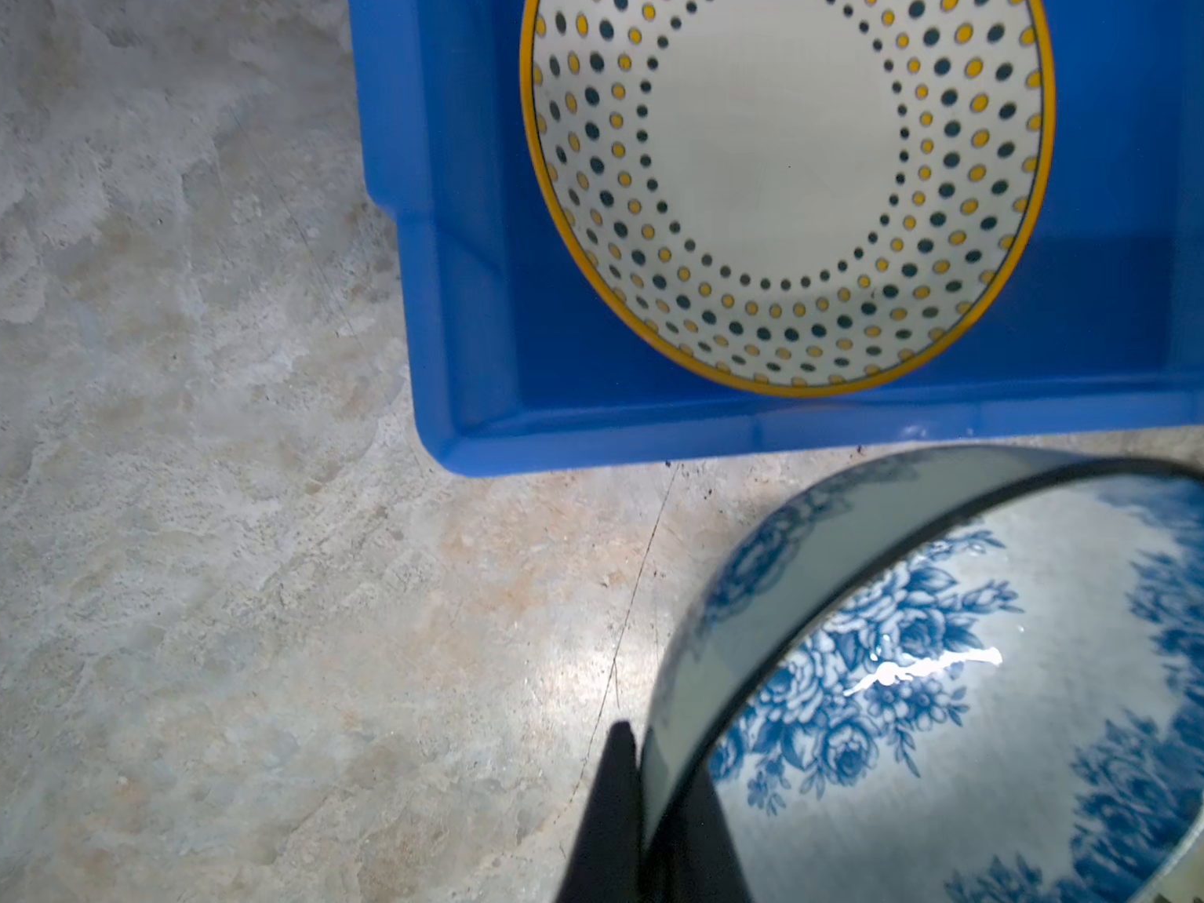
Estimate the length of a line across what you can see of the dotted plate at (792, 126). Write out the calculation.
True span: about 19.5 cm
Edges: (539, 178), (1046, 178)
Apparent span = 1046 - 539 = 507 px
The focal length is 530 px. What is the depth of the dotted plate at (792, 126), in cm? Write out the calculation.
Depth = focal length * true span / apparent span = 530 * 19.5 / 507 = 20.4 cm
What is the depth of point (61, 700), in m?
0.26
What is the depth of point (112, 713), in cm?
26.6
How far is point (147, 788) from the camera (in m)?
0.27
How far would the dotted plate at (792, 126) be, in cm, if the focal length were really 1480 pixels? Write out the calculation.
Depth = focal length * true span / apparent span = 1480 * 19.5 / 507 = 56.9 cm
